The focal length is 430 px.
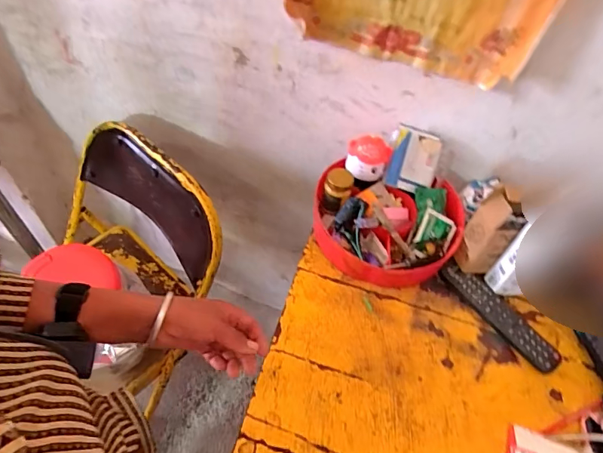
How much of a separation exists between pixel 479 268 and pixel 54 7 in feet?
2.827

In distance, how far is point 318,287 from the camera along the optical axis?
65.4 cm

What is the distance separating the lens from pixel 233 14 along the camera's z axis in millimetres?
669

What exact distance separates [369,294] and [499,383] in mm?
213

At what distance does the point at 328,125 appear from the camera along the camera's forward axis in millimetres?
802

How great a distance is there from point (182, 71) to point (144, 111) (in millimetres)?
185

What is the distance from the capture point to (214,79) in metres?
0.801

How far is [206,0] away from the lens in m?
0.661

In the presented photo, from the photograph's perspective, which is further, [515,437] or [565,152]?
[565,152]

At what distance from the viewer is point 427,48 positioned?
2.089 feet

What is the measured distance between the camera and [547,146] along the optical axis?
68.8cm

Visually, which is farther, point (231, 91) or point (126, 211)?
point (126, 211)

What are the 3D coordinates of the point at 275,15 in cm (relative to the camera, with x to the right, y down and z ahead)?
(-3.9, -31.2, 63.7)

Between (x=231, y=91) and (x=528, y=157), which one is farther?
(x=231, y=91)

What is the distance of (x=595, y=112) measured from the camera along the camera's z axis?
0.635 m

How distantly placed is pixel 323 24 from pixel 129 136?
0.439m

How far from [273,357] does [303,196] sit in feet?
1.478

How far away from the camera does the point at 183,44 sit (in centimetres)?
75.4

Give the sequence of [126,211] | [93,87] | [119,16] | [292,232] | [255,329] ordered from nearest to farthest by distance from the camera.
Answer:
[255,329], [119,16], [93,87], [292,232], [126,211]

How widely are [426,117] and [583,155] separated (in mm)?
247

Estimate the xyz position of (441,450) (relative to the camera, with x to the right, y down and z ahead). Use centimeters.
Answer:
(17.5, 28.0, 54.1)

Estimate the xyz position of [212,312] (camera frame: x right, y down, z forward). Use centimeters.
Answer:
(-10.1, 9.7, 48.6)

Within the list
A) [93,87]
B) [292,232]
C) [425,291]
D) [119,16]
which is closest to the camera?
[425,291]
